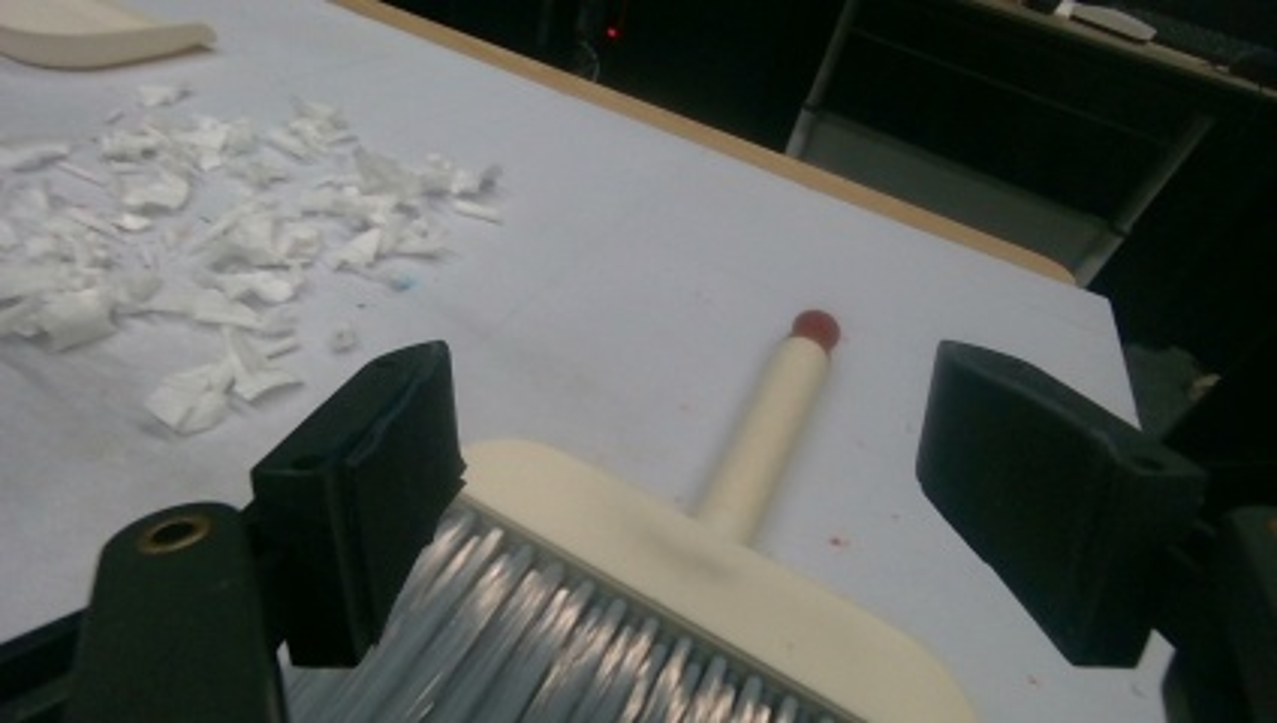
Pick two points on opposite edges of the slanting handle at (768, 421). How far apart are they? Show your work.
Real span ≈ 2.1 cm
Edge pixels: (748, 412), (796, 435)
Apparent span = √((796 − 748)² + (435 − 412)²) = 53 px
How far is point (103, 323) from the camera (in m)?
0.23
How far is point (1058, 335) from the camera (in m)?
0.37
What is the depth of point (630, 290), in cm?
31.5
